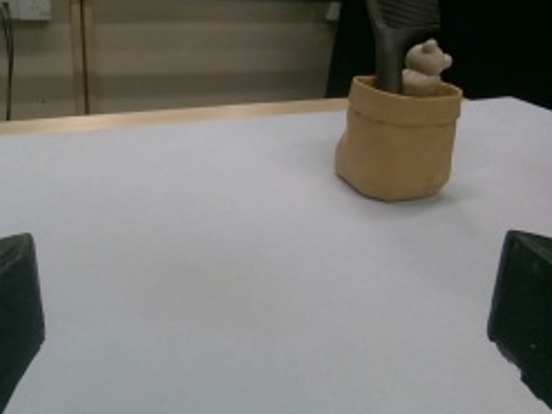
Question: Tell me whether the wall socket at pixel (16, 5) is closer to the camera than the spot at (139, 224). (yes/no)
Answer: No

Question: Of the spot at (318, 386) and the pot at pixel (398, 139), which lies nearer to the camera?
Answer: spot at (318, 386)

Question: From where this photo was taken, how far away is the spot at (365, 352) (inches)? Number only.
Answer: 9

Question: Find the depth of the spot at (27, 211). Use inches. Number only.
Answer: 11

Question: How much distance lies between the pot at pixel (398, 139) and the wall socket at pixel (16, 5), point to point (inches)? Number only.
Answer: 48

